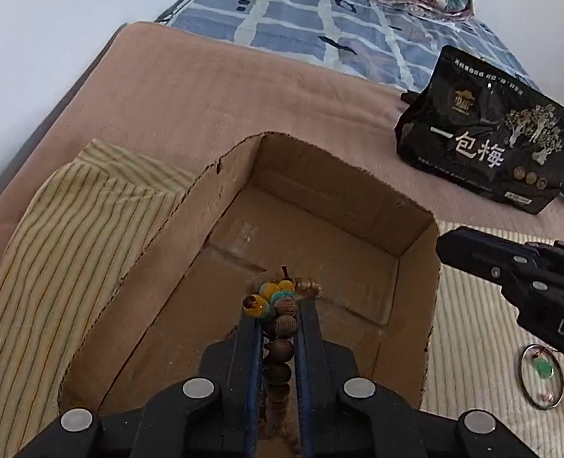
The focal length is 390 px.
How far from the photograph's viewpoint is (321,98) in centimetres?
49.8

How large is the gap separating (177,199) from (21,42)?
21.0 centimetres

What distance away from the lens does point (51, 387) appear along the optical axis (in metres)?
0.205

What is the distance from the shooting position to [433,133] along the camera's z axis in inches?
16.57

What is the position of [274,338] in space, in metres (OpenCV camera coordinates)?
(-0.002, 0.033, 0.116)

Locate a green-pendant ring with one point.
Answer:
(542,374)

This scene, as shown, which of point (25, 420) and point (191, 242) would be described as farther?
point (191, 242)

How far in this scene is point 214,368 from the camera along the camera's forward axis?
89 mm

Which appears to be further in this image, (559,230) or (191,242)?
(559,230)

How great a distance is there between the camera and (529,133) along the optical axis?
0.408m

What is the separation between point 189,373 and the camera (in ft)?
0.767

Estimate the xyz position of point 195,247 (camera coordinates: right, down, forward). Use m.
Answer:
(-0.063, 0.013, 0.282)

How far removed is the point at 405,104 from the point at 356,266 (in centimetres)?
32.9

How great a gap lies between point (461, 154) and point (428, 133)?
0.170 feet

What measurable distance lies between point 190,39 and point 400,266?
0.413 metres

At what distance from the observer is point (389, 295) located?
12.29 inches

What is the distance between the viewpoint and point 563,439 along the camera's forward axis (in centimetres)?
26.1

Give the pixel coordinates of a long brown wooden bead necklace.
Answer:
[281, 359]

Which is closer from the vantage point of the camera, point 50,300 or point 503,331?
point 50,300

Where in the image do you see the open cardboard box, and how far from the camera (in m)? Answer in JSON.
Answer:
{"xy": [408, 219], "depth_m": 0.314}
